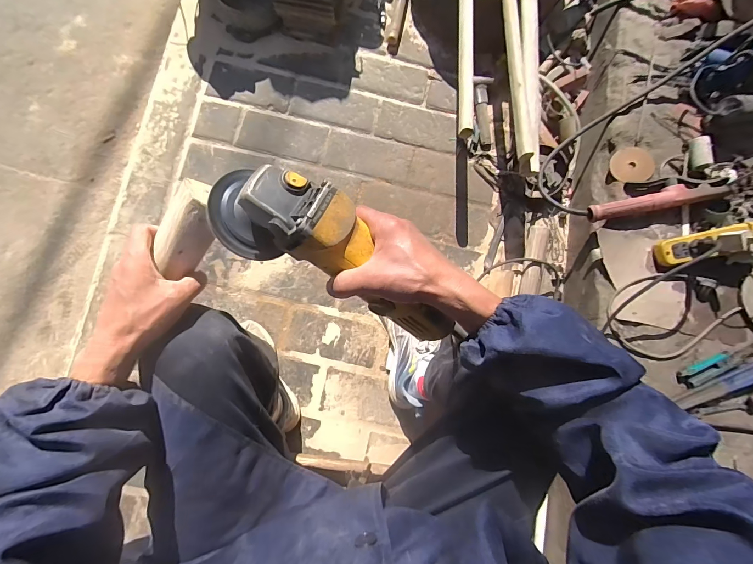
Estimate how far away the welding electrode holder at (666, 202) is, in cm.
76.5
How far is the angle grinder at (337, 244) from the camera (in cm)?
34.3
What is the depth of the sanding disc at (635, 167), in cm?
81.3
